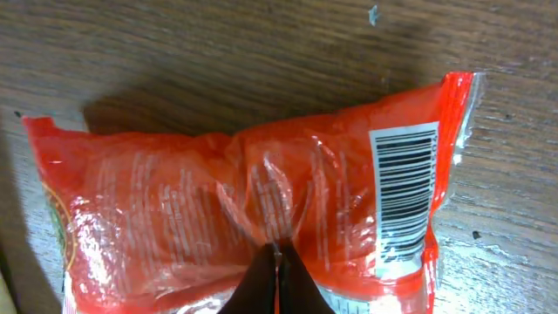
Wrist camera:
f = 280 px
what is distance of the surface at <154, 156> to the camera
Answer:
approx. 9.6 centimeters
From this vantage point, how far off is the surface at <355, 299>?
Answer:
approx. 8.7 centimeters
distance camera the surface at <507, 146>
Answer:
approx. 9.8 centimeters
